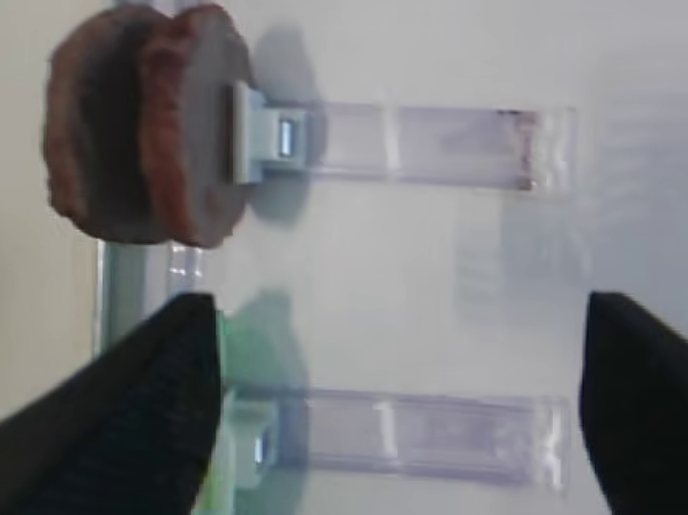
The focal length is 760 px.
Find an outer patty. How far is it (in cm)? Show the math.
Location: (98, 188)
Edges: (105, 11), (106, 239)
Size in the image = √((106 - 105)² + (239 - 11)²) = 228 px
Actual size ≈ 8.1 cm
Distance from the camera = focal length · actual size / size in the image = 760 · 8.1 / 228 = 27.0 cm
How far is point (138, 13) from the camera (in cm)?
28.4
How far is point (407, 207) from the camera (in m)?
0.334
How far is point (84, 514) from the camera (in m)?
0.074
